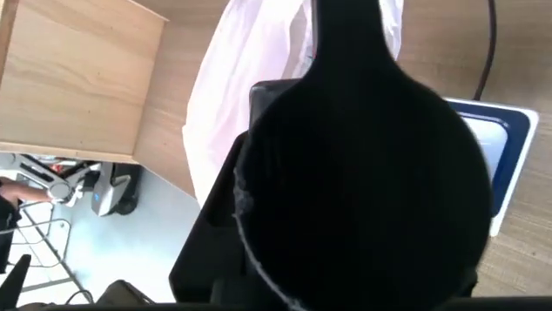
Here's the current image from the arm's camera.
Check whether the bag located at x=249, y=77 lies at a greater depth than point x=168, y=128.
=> No.
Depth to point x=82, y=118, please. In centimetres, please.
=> 57.9
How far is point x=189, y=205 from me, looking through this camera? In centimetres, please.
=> 161.0
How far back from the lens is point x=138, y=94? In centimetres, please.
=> 64.8
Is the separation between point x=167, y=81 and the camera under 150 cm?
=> Yes.
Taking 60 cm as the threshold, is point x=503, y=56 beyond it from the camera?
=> No.
